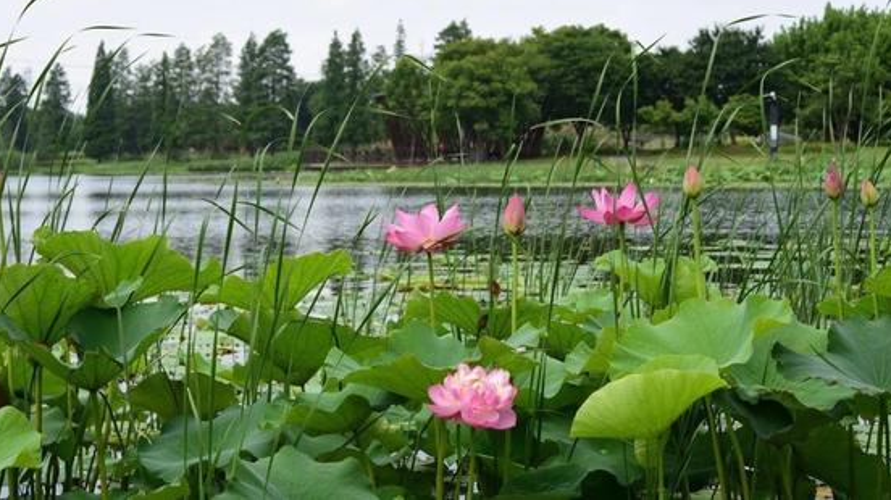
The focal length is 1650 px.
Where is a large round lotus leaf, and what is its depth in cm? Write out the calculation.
Position in the image: (125, 265)
Edges: (34, 247), (218, 281)
Size in pixels = √((218 − 34)² + (281 − 247)²) = 187 px
Actual size ≈ 46.0 cm
Distance from the camera = focal length × actual size ÷ size in pixels = 1650 × 46.0 ÷ 187 = 405.9 cm
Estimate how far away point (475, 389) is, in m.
3.49
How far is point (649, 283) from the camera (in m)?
4.50
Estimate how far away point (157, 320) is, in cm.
391.9
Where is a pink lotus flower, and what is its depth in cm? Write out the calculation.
Position in the image: (475, 397)
Edges: (428, 392), (514, 402)
Size in pixels = √((514 − 428)² + (402 − 392)²) = 87 px
Actual size ≈ 18.2 cm
Distance from the camera = focal length × actual size ÷ size in pixels = 1650 × 18.2 ÷ 87 = 345.2 cm
